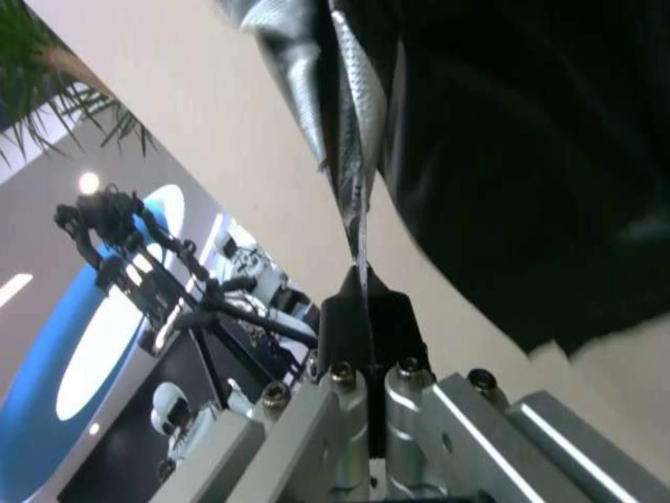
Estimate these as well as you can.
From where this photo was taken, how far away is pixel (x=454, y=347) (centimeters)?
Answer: 48.0 cm
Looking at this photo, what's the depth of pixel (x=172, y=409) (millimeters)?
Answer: 1578 mm
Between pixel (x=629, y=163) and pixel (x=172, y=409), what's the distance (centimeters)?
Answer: 177.4 cm
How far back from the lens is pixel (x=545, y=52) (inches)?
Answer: 7.3 in
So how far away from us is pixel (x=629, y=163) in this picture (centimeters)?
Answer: 18.5 cm
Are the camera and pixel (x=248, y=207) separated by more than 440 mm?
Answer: yes
